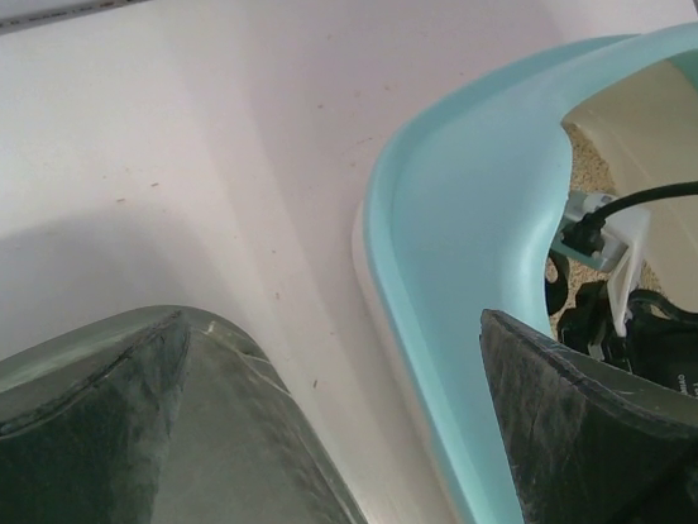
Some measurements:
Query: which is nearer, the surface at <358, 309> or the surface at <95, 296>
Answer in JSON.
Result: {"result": "surface at <95, 296>"}
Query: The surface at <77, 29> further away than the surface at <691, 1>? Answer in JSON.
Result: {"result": false}
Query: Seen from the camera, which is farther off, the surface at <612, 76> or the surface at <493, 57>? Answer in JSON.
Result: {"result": "surface at <493, 57>"}
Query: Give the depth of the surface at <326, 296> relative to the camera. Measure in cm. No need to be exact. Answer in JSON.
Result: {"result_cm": 34}
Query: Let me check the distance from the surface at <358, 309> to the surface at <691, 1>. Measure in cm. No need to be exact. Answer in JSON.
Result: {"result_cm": 52}
